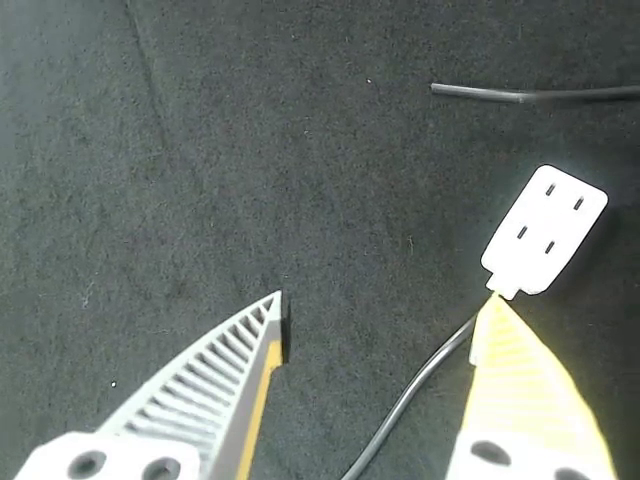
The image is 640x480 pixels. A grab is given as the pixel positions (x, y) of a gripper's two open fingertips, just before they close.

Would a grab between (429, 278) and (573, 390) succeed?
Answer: No

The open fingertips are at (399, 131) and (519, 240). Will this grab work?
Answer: No

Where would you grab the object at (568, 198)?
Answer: [[479, 213], [589, 273]]

